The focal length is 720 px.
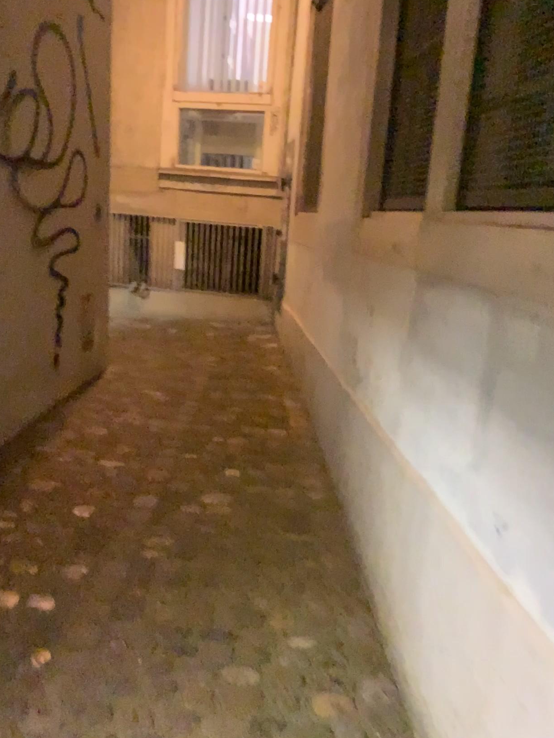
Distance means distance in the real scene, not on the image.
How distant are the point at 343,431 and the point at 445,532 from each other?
1155 millimetres

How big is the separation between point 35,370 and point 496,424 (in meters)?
2.36

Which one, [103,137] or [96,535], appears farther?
[103,137]

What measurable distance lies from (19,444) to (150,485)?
65 cm

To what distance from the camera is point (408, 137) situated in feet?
7.65

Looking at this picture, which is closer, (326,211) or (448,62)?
(448,62)

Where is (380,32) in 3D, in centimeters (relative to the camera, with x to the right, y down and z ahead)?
(37, -118, 254)

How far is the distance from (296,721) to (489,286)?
1.07 metres

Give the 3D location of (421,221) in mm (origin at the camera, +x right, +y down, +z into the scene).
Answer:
(377, -384, 1875)

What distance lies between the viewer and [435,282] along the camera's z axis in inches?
68.6

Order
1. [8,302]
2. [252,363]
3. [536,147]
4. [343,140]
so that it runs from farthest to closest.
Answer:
[252,363]
[343,140]
[8,302]
[536,147]

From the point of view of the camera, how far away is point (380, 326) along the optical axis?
7.49ft

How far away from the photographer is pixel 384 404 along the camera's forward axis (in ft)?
7.13

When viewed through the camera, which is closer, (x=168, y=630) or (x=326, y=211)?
(x=168, y=630)

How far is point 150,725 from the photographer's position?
5.26 feet

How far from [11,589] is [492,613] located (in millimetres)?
1399

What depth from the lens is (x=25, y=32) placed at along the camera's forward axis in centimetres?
283

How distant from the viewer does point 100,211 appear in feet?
12.5

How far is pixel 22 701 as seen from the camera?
1644mm

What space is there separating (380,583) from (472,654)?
0.69 m

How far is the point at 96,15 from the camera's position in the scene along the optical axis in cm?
350

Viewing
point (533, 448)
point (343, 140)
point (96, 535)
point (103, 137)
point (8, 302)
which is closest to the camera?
point (533, 448)

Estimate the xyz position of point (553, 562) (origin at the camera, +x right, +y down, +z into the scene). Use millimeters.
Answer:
(410, 288, 1057)
